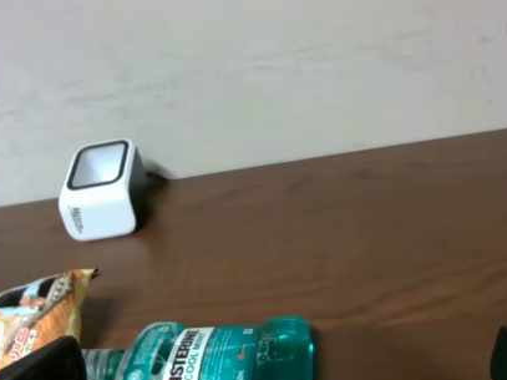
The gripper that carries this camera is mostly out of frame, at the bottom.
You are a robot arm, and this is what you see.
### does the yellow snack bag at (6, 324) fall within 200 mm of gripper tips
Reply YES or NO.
NO

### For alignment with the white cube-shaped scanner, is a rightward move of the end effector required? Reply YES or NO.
NO

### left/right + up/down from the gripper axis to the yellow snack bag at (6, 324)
left 202 mm / down 121 mm

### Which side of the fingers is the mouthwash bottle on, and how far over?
left 31 mm

